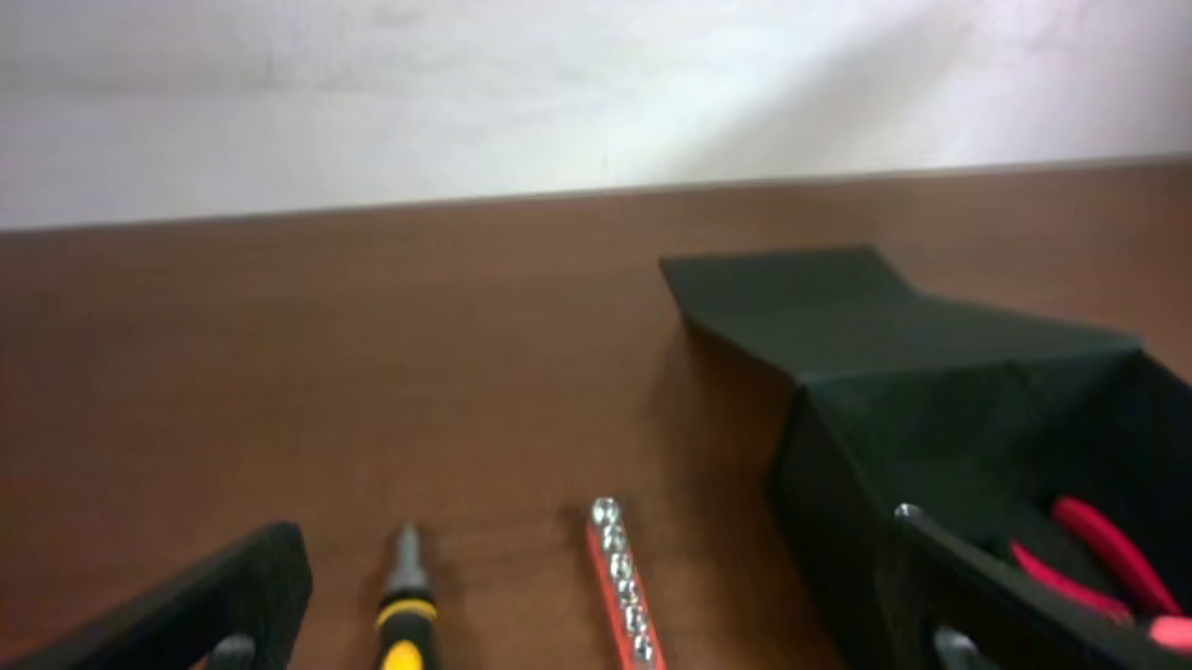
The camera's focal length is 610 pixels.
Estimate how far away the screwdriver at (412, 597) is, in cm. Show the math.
Physical size: about 2.1 cm
Opposite edges: (383, 599), (431, 596)
Size in pixels = sqrt((431 - 383)^2 + (599 - 596)^2) = 48 px
Depth = focal length * physical size / size in pixels = 610 * 2.1 / 48 = 26.7 cm
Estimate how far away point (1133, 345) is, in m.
0.322
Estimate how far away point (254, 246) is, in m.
0.562
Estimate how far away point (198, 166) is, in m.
0.576
